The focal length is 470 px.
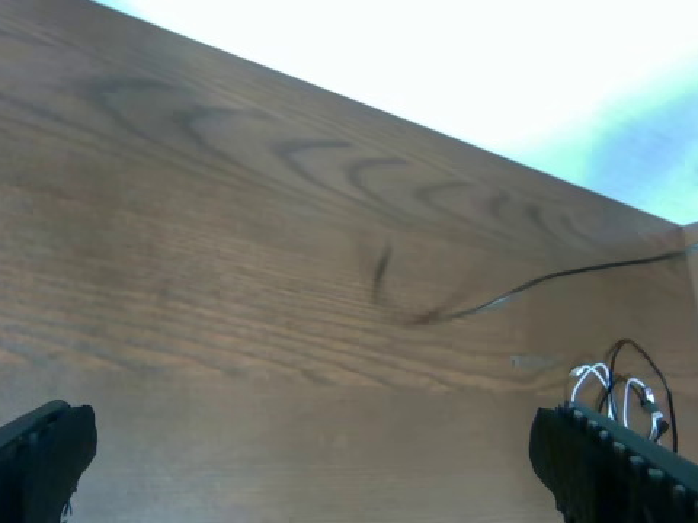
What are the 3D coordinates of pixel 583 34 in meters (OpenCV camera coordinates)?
(0.243, -0.237, 0.505)

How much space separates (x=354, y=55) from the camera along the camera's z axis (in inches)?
20.88

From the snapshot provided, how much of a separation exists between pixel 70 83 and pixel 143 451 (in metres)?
0.339

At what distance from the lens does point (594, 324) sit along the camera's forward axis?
760 mm

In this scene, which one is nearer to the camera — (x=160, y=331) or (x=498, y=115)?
(x=160, y=331)

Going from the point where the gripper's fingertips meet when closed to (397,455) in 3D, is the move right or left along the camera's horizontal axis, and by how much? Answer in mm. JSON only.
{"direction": "right", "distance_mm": 59}

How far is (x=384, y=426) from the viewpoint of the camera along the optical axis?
51.4cm

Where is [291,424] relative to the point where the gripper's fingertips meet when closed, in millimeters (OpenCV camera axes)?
(-49, 126, 363)

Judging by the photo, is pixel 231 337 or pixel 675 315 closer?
pixel 231 337

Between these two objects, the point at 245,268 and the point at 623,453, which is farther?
the point at 245,268

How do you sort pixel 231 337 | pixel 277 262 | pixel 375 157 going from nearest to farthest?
pixel 231 337
pixel 277 262
pixel 375 157

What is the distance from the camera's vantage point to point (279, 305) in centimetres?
48.2

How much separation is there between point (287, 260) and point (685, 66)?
1.631ft

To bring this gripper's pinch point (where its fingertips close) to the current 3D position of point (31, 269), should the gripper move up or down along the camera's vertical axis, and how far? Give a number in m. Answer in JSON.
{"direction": "up", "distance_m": 0.027}

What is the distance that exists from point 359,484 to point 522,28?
0.497 m

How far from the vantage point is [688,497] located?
66 mm

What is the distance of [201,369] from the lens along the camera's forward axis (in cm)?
42.4

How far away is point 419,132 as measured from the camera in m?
0.655

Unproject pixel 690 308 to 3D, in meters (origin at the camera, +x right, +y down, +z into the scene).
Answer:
(0.643, 0.090, 0.934)

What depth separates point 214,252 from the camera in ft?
1.500

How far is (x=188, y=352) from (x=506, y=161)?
21.87 inches

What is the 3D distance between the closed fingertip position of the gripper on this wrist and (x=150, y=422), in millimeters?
353

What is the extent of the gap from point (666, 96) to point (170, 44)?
0.590 metres

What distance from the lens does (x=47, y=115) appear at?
0.403m

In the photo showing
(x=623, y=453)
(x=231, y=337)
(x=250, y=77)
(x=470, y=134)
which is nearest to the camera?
(x=623, y=453)

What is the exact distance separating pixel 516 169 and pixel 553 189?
0.086 metres

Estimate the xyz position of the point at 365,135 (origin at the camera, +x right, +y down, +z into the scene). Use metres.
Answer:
(0.020, -0.159, 0.601)
